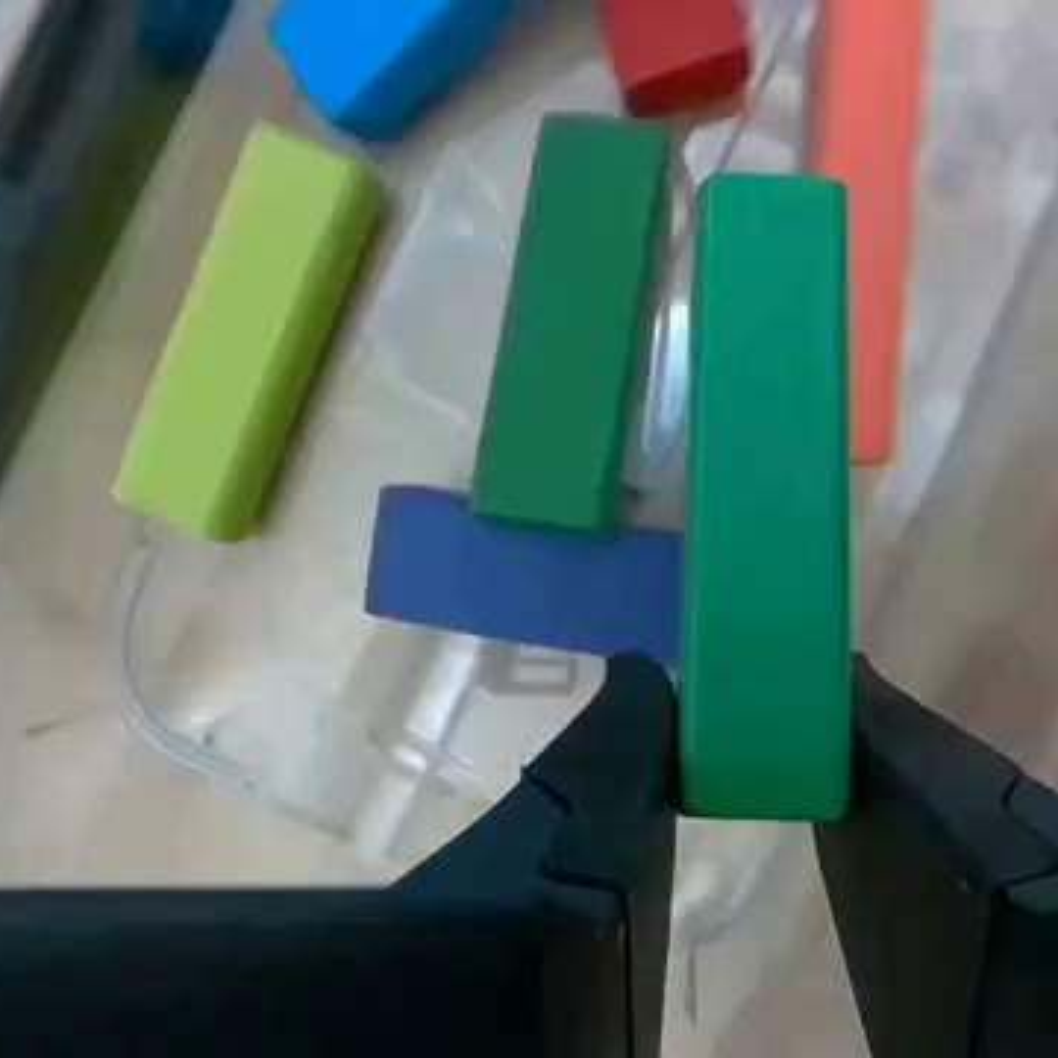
How long is the green bar block seen at (765, 548), as best you can tell?
A) 11.6 cm
B) 6.0 cm
Answer:
B)
Is the green bar block seen at (765, 548) more than 3 cm wide, edge to edge?
A) No
B) Yes
Answer:
A)
